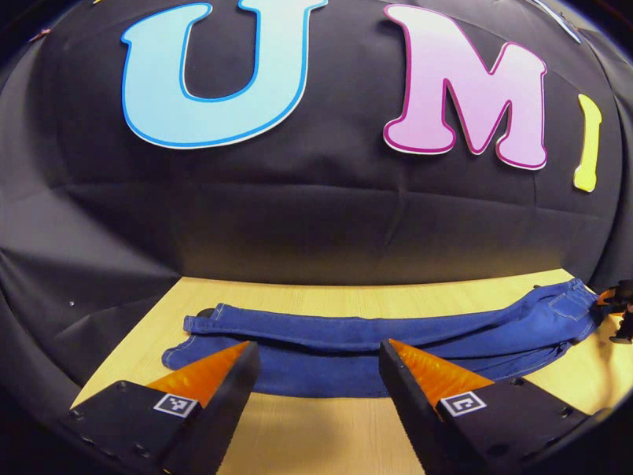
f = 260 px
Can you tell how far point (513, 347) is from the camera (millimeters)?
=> 292
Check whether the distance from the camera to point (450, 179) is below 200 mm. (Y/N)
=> N
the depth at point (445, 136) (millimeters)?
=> 304
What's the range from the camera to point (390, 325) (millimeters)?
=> 401
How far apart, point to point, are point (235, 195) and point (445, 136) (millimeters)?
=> 335
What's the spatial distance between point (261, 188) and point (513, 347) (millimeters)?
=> 522
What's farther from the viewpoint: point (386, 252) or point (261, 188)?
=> point (386, 252)
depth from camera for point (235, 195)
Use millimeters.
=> 374
